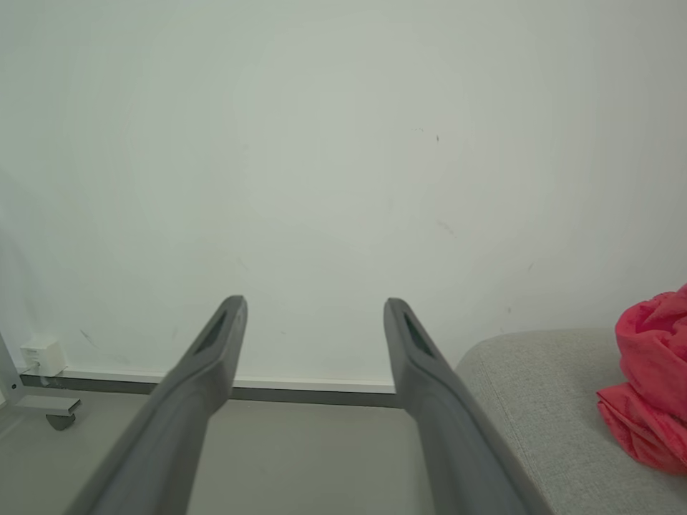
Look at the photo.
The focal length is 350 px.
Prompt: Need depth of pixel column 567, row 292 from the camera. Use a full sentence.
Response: The depth at pixel column 567, row 292 is 27.7 in.

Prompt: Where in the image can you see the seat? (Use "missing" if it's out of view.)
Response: column 535, row 408

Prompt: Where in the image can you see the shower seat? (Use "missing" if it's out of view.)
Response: missing

